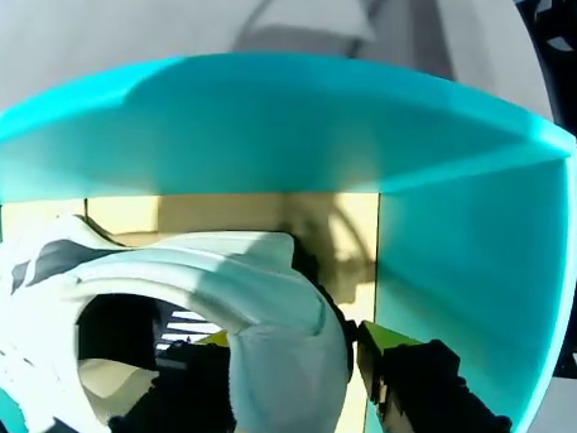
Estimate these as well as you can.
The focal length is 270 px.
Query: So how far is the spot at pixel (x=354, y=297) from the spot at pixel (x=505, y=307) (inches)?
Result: roughly 4.6 in
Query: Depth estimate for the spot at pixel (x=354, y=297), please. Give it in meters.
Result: roughly 0.171 m
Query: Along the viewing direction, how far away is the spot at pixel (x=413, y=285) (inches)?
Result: roughly 4.8 in
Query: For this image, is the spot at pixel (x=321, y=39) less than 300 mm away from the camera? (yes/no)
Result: yes
